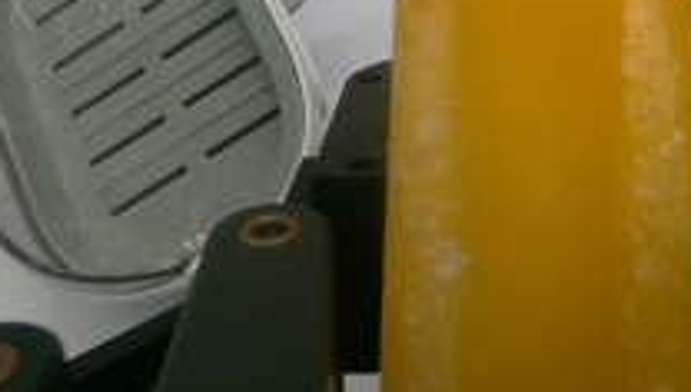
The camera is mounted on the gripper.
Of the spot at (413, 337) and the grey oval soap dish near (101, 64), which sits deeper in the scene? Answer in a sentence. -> Checking the spot at (413, 337) against the grey oval soap dish near (101, 64), the farther from the camera turns out to be the grey oval soap dish near (101, 64).
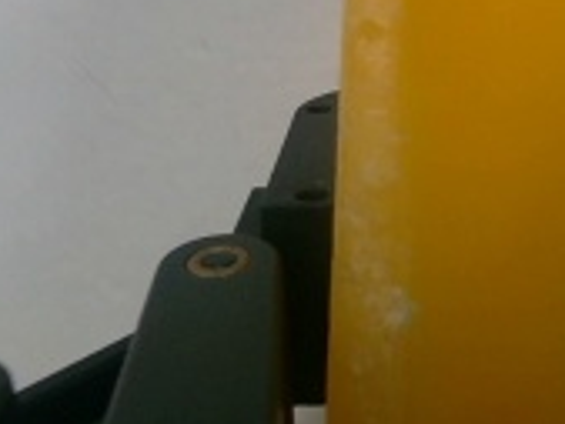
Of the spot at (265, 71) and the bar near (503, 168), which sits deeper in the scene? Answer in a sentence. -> Checking the spot at (265, 71) against the bar near (503, 168), the farther from the camera turns out to be the spot at (265, 71).
